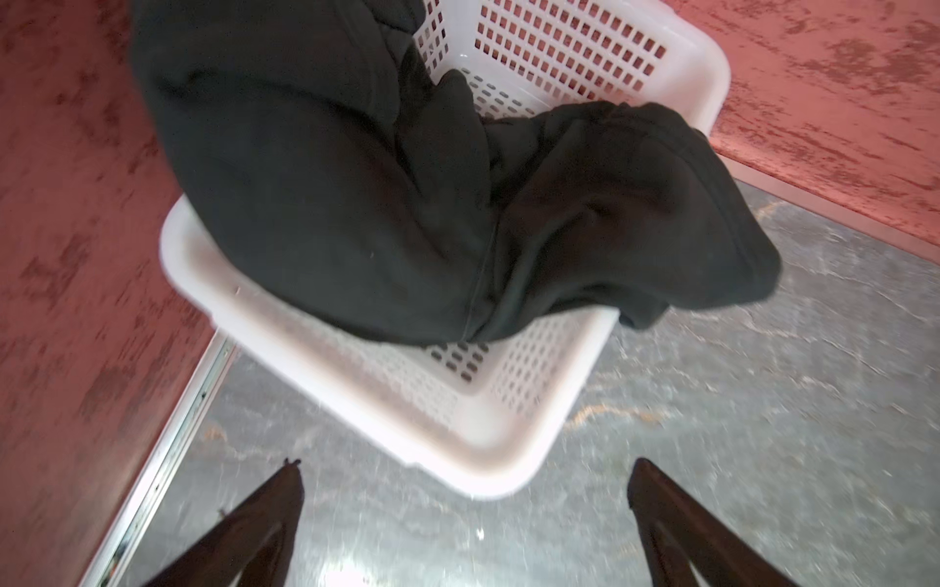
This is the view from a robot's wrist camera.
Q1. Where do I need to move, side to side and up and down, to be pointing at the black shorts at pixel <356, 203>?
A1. 6.7 cm to the left, 4.0 cm up

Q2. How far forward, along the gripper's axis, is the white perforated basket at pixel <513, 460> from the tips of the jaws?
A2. About 6.8 cm

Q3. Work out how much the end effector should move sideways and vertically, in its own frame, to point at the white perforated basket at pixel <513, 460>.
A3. 2.9 cm to the right, 8.0 cm down

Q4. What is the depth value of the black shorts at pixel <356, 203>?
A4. About 20.9 cm

